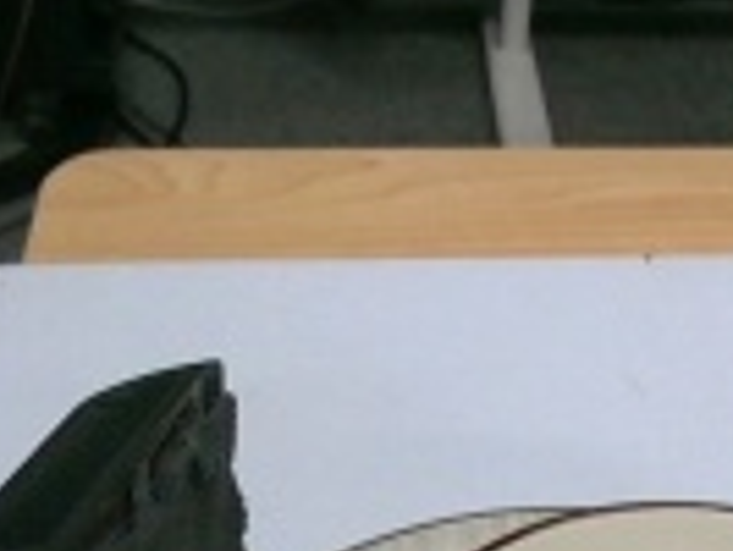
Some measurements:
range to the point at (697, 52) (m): 1.8
